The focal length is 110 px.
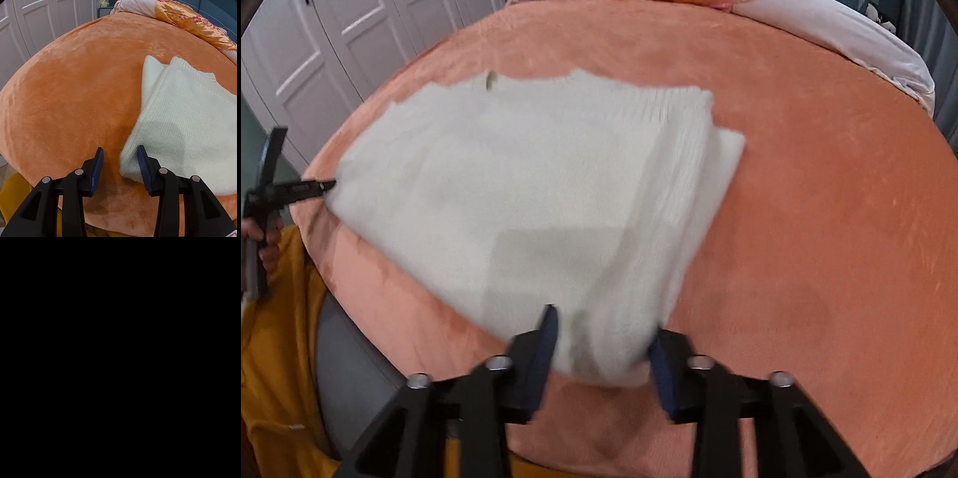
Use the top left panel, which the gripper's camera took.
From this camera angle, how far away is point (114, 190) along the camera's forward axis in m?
0.106

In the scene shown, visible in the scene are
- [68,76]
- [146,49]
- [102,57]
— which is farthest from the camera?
[146,49]

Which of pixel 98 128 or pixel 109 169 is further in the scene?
pixel 98 128

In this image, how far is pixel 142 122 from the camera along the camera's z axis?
0.377 ft

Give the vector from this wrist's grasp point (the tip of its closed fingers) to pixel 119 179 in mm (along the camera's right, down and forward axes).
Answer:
(-1, 28, -17)

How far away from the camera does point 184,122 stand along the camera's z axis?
123 millimetres

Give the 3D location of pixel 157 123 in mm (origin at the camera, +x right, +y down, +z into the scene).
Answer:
(43, 5, 117)

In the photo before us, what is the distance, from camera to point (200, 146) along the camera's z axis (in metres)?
0.110

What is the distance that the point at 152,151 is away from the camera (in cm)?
11.0

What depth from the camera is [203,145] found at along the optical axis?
0.361 feet

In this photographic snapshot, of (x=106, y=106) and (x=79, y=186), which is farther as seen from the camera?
(x=106, y=106)

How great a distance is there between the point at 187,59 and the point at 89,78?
11.42 inches

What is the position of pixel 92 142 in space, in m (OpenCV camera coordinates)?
(-0.031, 0.029, 0.130)

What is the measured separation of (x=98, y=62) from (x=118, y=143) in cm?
16.6

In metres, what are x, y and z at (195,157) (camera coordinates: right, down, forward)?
(0.093, 0.046, 0.106)

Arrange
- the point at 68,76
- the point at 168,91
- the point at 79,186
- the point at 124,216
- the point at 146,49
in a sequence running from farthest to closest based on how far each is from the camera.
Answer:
the point at 146,49 > the point at 68,76 > the point at 168,91 > the point at 124,216 > the point at 79,186

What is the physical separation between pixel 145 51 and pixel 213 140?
0.811 feet

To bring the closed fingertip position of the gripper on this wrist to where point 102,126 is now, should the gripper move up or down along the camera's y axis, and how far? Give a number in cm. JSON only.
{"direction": "up", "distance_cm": 3.0}

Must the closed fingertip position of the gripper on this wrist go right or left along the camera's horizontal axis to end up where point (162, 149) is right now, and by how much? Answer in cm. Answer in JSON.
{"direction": "right", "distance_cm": 4.4}

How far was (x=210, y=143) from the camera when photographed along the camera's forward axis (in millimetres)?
111

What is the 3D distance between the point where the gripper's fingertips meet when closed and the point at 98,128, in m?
0.039

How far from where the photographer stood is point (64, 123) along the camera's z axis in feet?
0.457

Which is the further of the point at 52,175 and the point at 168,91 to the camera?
the point at 168,91

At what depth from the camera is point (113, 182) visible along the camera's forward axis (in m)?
0.110

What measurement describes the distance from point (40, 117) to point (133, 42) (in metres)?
0.299

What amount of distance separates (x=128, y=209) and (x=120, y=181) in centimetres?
3.8

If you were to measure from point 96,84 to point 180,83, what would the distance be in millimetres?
134
